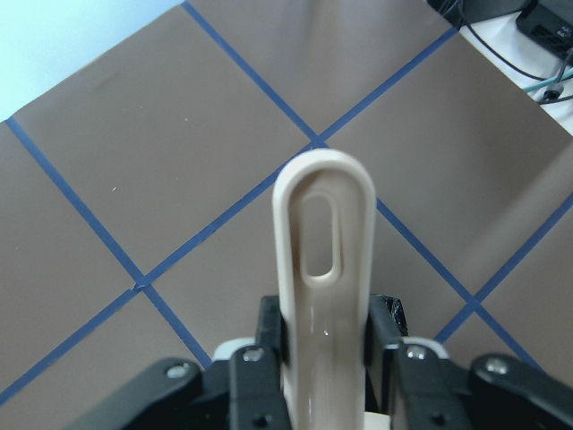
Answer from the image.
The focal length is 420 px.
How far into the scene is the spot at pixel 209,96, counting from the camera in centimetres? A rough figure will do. 47 cm
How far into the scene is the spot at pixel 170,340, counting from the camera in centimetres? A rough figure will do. 40 cm
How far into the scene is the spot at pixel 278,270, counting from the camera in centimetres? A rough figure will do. 14 cm
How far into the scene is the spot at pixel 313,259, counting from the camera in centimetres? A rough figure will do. 43 cm
